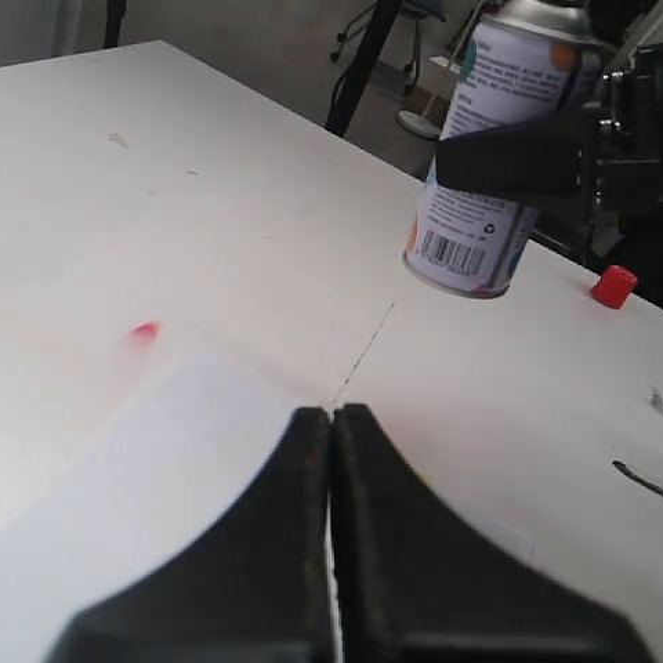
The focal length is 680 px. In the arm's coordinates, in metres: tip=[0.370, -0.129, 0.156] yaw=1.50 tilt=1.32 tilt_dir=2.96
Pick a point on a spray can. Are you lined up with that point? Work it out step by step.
Spray can: at (457, 238)
Spot straight below the gripper: below the picture
Gap right in the picture ≈ 0.068 m
Gap up in the picture ≈ 0.166 m
Picture right, in the arm's axes = (cos(yaw), sin(yaw)) = (cos(1.50), sin(1.50)) = (0.071, 0.997)
Picture up, in the arm's axes = (-sin(yaw), cos(yaw)) = (-0.997, 0.071)
Move = gap right × picture right + gap up × picture up = 0.068 × (0.071, 0.997) + 0.166 × (-0.997, 0.071) = (-0.161, 0.080) m
Goal = tip + move = (0.370, -0.129) + (-0.161, 0.080) = (0.209, -0.049) m
Distance to move = √((-0.161)² + 0.080²) = 0.180 m
Lined up (within 0.02 m)? 0.180 ≥ 0.02, so no
